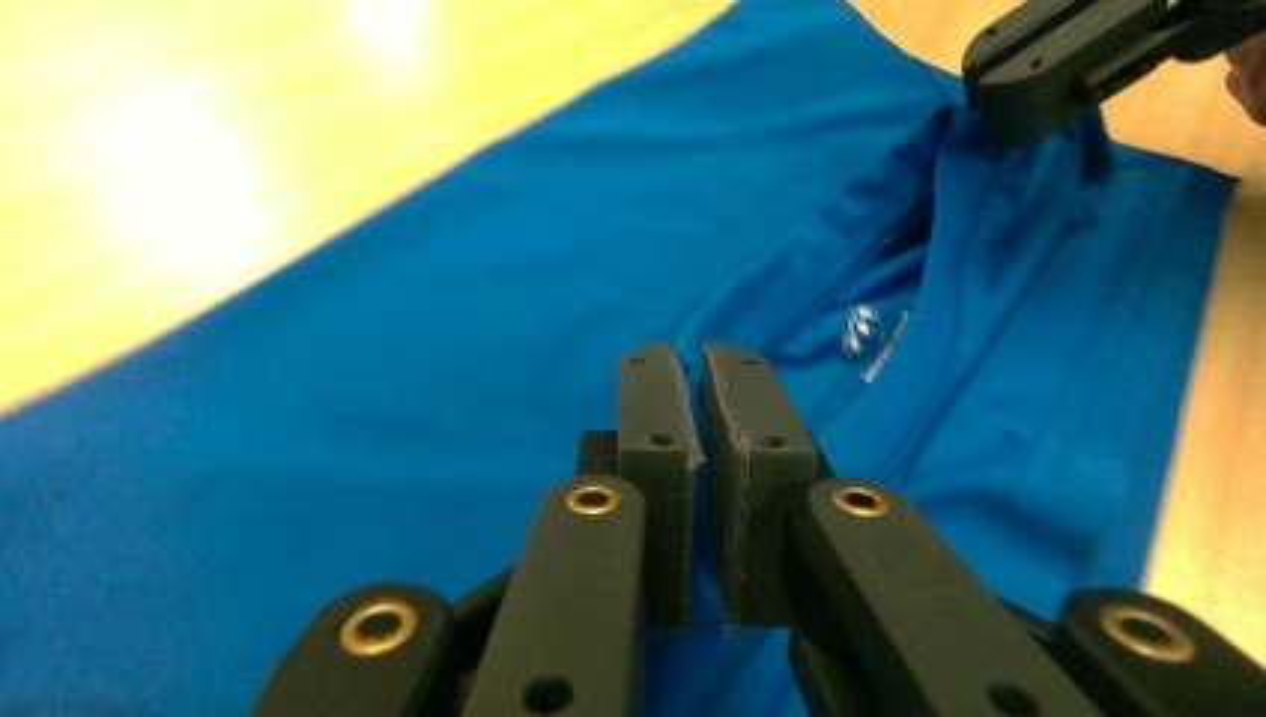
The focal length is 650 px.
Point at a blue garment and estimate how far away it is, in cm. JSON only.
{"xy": [765, 201], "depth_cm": 21.5}
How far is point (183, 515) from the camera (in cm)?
13.5
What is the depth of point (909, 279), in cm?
19.2
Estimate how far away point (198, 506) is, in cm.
13.6
